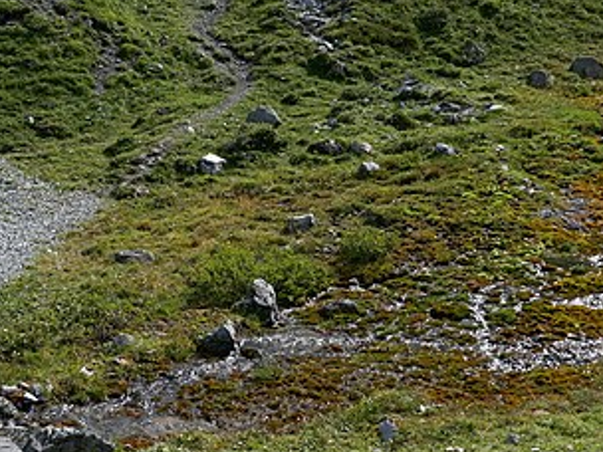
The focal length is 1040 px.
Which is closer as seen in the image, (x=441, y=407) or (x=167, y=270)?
(x=441, y=407)

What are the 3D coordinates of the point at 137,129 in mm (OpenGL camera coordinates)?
(-11048, 6483, -69891)

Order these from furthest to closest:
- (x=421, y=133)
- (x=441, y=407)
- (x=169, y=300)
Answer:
(x=421, y=133)
(x=169, y=300)
(x=441, y=407)

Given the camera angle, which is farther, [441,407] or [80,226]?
[80,226]

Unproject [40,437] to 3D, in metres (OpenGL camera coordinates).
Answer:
(-7.94, -6.43, -31.13)

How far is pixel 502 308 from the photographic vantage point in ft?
142

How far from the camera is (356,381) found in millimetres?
37597

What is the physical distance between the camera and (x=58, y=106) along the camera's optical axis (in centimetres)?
7288

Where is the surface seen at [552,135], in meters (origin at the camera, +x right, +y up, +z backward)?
(15.39, 5.55, -66.20)

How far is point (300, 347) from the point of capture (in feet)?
133

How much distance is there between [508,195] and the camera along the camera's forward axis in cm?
5547

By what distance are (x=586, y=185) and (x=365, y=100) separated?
2255 centimetres

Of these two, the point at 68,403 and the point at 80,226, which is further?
the point at 80,226

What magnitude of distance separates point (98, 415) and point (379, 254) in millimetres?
17543

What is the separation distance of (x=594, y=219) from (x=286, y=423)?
25.1 m

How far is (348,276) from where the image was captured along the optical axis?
154 ft

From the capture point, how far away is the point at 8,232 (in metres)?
51.6

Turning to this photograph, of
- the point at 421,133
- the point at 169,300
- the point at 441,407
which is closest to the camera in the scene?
the point at 441,407

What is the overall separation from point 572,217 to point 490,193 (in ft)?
14.7

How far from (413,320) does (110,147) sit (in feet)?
98.8

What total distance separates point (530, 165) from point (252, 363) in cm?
2731

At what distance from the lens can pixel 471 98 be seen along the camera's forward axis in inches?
3016

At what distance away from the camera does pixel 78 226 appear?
53.4m
